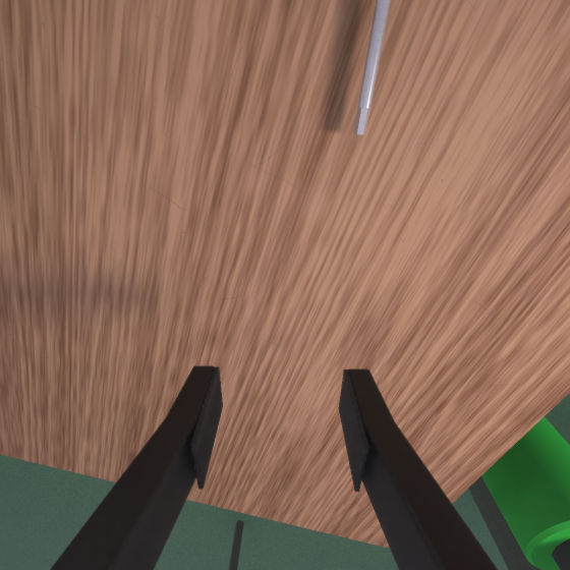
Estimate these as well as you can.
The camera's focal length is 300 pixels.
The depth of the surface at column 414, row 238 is 15.7 cm.
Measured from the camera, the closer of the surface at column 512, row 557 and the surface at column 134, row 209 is the surface at column 134, row 209.
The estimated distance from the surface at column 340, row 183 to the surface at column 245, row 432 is 19.2 cm.
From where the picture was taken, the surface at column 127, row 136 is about 14.2 cm away.
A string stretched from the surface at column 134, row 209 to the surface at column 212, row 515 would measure 228.1 cm.
